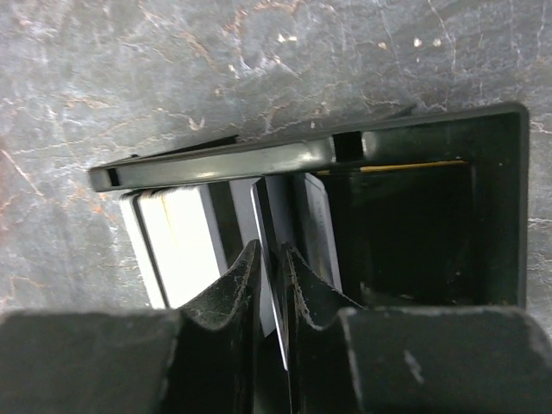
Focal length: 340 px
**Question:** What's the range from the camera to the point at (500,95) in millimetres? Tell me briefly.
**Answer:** Looks like 126 millimeters.

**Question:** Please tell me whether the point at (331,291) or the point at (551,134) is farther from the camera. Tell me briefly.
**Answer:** The point at (551,134) lies farther out.

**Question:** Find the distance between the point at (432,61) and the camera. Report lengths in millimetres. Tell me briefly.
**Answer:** I'd estimate 133 millimeters.

